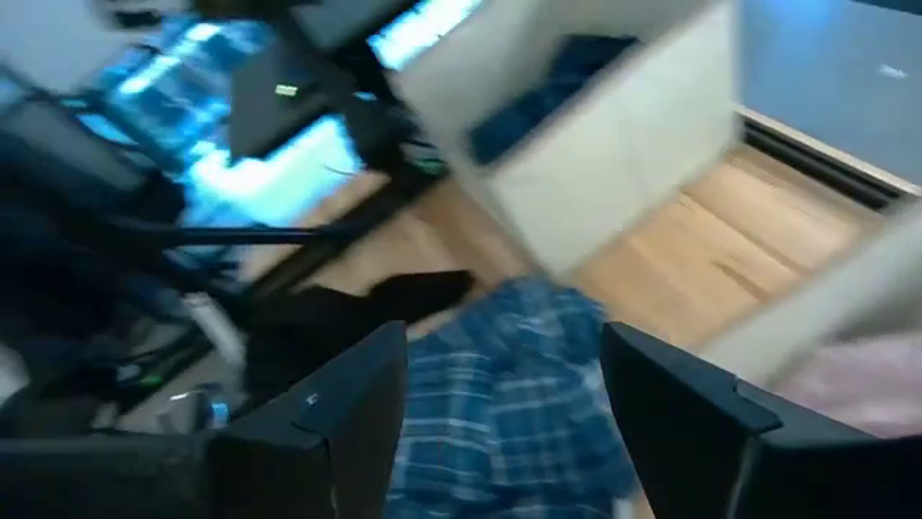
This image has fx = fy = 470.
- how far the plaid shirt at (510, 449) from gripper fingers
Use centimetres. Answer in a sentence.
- The plaid shirt at (510, 449) is located 32.6 centimetres from the end effector's fingertips.
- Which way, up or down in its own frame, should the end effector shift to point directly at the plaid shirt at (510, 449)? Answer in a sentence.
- For pointing at the plaid shirt at (510, 449), the required vertical shift in the gripper's frame is down.
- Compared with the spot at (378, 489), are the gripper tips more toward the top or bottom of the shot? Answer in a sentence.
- The gripper tips are closer to the top edge than the spot at (378, 489).
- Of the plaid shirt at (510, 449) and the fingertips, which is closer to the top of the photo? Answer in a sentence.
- The fingertips are nearer the top of the photo than the plaid shirt at (510, 449).
